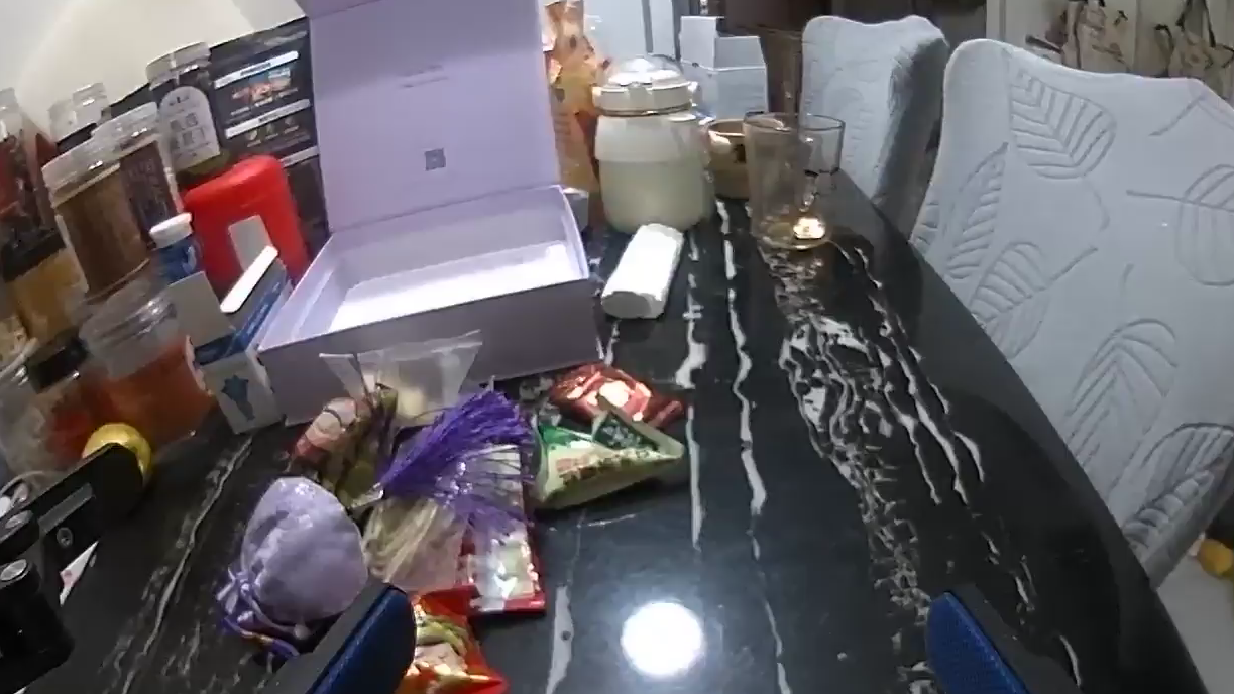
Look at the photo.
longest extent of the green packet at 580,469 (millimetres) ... 70
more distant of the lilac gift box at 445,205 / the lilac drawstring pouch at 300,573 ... lilac gift box
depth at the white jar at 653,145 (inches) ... 19.5
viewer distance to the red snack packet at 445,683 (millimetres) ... 184
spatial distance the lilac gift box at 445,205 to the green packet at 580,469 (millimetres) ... 352
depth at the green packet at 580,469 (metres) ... 0.286
